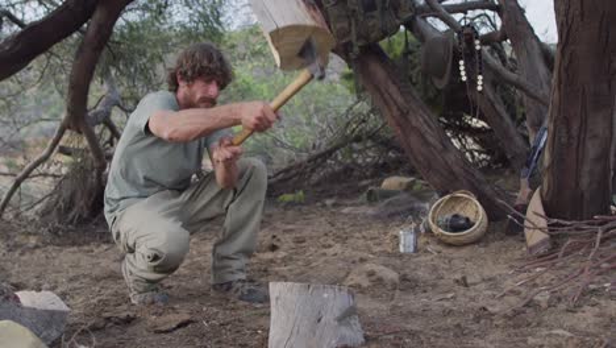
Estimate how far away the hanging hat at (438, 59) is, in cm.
523.0
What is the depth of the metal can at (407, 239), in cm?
493.0
